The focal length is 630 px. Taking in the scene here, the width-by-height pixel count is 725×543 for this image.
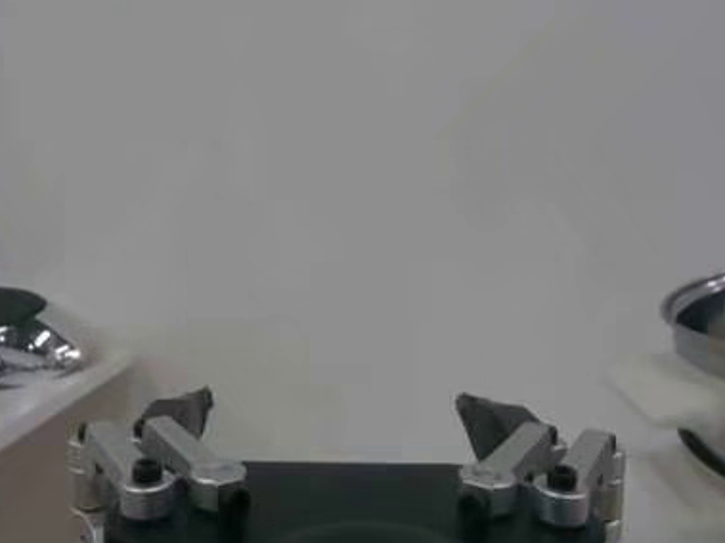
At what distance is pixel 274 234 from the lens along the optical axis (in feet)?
2.31

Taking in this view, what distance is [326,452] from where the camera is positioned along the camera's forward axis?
728 mm

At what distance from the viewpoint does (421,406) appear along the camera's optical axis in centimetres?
71.3

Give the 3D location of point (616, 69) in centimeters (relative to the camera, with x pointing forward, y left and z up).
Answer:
(65.4, -25.8, 20.6)

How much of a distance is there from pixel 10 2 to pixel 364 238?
50.2cm

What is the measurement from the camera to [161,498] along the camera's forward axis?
0.501 ft

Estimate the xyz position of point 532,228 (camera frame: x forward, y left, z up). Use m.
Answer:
(0.681, -0.178, 0.046)

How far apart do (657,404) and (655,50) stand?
45.1 cm

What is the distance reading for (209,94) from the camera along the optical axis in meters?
0.69

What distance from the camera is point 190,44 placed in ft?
2.25

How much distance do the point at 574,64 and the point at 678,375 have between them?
0.41 meters

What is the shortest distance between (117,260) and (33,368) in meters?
0.15

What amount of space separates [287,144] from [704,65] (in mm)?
431

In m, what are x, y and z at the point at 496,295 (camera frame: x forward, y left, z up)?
(0.692, -0.142, -0.025)

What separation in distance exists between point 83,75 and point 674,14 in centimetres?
64.0

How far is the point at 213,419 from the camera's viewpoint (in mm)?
735

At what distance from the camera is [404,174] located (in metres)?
0.69

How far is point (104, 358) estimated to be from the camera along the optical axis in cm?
69.6
